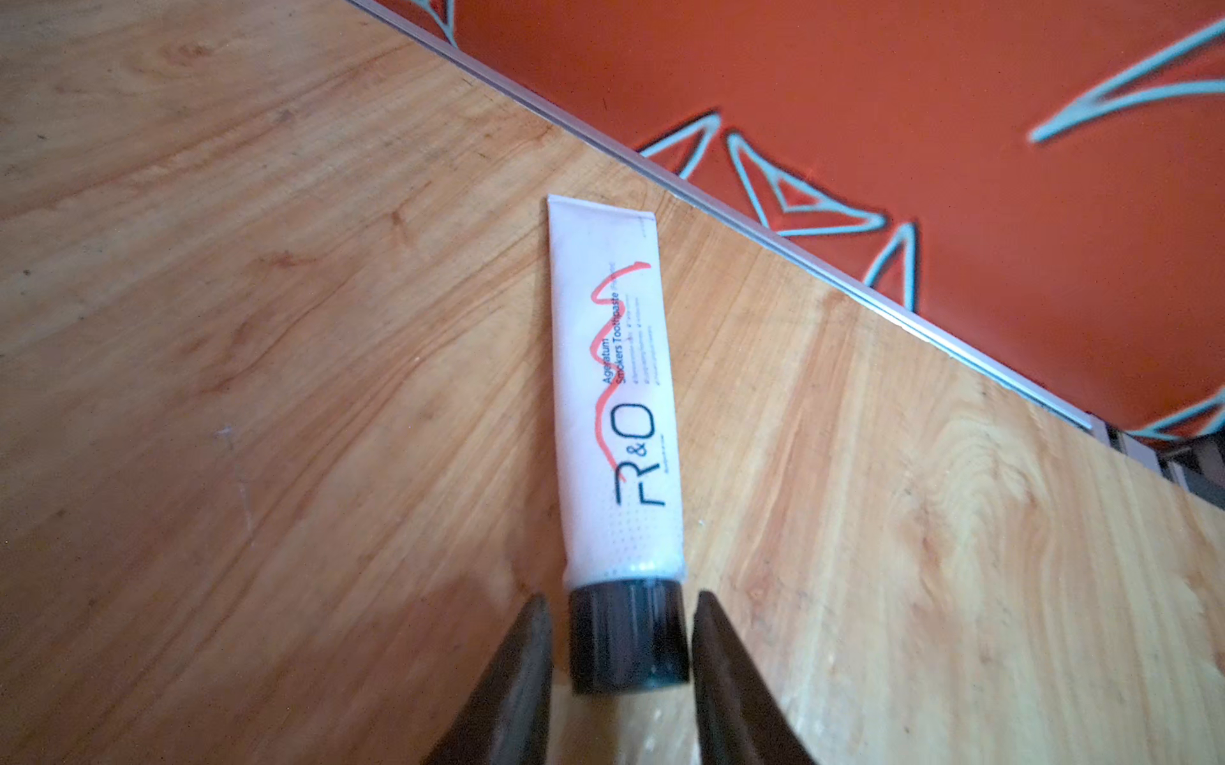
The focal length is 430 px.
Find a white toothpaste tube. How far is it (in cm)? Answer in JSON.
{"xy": [619, 463], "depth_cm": 11.3}
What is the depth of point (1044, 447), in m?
0.193
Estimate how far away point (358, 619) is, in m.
0.102
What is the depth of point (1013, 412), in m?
0.200
